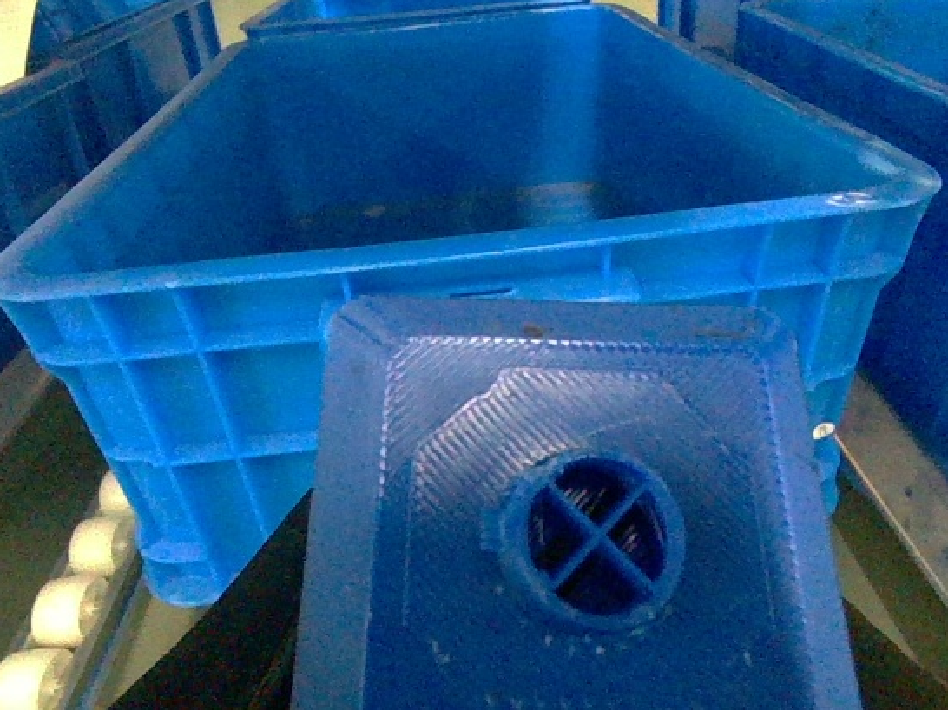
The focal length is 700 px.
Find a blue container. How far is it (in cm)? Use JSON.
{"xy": [455, 250], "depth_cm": 21.0}
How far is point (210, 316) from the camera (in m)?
0.221
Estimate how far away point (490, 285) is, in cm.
22.1
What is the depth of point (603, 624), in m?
0.060
